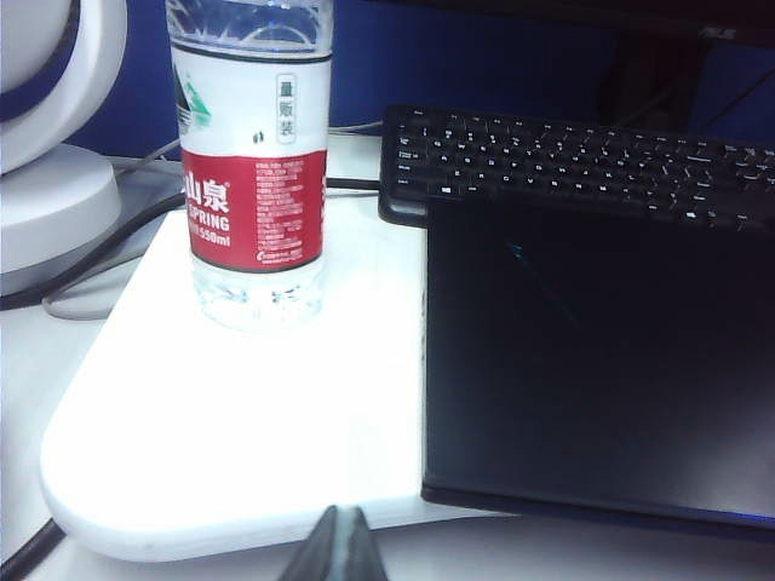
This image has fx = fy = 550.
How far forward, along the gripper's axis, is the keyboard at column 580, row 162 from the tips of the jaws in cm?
37.1 centimetres
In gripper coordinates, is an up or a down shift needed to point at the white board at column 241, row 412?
down
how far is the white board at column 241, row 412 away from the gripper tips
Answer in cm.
13.5 centimetres
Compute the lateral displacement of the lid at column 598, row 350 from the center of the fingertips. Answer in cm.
10.1 centimetres to the right
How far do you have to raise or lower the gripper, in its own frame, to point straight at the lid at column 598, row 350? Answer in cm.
6.9 centimetres down
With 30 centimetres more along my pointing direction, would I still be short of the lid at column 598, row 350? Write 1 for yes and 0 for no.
0
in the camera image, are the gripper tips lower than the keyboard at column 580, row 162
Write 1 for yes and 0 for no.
1
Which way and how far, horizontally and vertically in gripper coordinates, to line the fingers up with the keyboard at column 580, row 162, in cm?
15.1 centimetres to the right, 4.3 centimetres down
